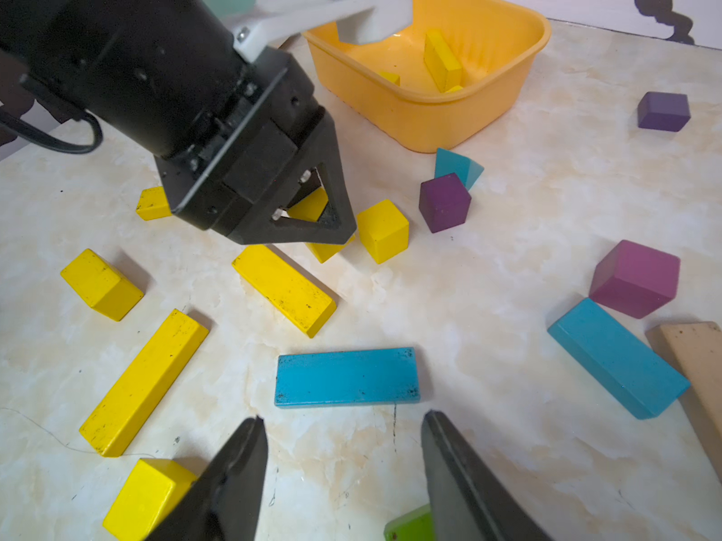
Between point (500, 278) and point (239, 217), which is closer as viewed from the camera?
point (239, 217)

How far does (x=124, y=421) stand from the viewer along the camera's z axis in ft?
0.630

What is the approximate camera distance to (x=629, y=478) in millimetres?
171

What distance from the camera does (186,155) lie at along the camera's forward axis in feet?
0.375

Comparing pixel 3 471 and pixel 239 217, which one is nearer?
pixel 239 217

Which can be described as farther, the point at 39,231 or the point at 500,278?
the point at 39,231

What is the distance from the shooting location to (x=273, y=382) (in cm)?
21.1

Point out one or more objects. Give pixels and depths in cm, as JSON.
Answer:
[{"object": "long bar", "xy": [145, 382], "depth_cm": 20.3}, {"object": "loose yellow cube", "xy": [382, 230], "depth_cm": 22.7}, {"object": "short bar", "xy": [285, 288], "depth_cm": 22.8}, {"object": "orange-yellow tub", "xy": [427, 112], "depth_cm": 25.4}, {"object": "pink cube", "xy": [634, 276], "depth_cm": 19.2}, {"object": "small block", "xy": [102, 283], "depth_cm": 23.1}]

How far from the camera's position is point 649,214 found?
247mm

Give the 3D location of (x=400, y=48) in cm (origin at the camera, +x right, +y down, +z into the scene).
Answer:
(5.2, -27.6, 39.9)

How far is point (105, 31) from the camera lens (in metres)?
0.083

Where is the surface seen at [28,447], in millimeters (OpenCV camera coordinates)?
(-235, 117, 204)

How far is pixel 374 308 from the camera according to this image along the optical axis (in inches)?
9.07

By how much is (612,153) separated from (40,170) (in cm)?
64.5

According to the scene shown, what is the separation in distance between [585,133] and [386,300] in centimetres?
24.8

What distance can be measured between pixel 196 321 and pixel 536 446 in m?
0.234

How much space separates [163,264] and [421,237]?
235 mm

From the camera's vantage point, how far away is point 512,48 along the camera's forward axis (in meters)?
0.312
